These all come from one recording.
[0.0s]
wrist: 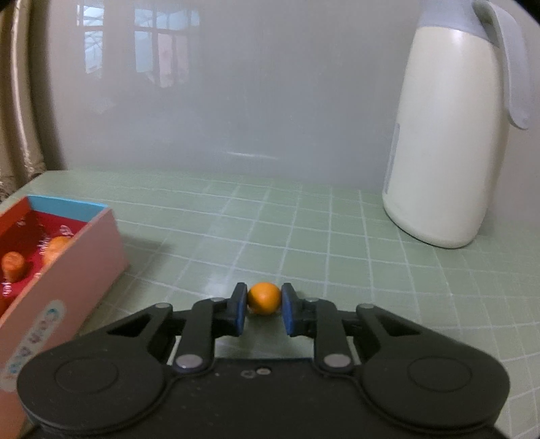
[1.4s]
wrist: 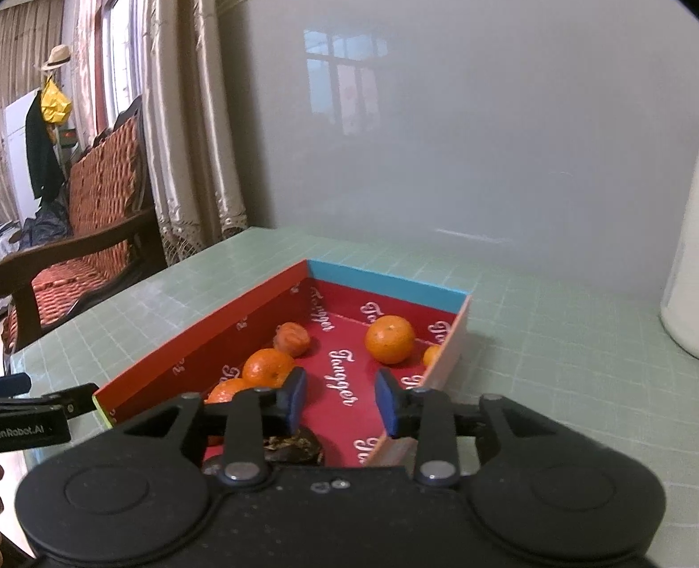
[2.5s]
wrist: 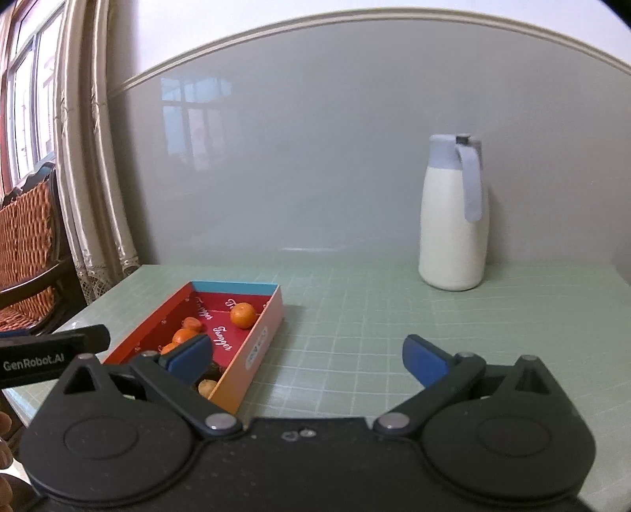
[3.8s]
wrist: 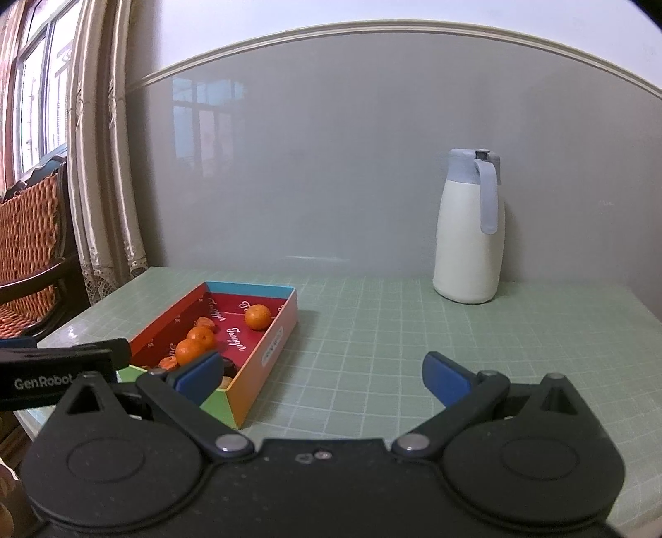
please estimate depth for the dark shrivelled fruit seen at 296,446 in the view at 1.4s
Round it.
17 centimeters.
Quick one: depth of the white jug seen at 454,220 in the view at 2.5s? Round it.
42 centimeters.
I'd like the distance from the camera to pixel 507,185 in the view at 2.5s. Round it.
47 centimeters.
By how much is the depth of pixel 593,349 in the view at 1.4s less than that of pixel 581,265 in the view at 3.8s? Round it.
27 centimeters.
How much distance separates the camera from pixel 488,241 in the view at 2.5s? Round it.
53 centimeters.
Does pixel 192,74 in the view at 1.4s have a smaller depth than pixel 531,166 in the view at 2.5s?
Nope.
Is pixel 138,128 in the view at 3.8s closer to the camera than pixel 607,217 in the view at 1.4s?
Nope.
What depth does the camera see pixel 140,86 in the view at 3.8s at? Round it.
62 centimeters.
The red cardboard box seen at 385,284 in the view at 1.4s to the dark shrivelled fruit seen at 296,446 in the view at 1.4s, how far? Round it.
16 centimeters.
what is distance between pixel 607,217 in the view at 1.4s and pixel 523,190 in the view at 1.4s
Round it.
12 centimeters.
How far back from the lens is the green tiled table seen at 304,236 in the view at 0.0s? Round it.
23 centimeters.
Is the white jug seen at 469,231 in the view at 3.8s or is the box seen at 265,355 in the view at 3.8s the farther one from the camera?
The white jug.
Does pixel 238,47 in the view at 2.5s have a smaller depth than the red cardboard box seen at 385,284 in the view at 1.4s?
Nope.
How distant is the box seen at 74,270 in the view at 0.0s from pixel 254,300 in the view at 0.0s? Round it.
12 centimeters.
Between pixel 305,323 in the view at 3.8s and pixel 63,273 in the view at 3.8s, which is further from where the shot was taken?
Pixel 63,273 in the view at 3.8s.
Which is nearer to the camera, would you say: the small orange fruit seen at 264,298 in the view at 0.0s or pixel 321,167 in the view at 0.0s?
The small orange fruit seen at 264,298 in the view at 0.0s.
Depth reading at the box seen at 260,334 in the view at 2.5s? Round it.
36 centimeters.
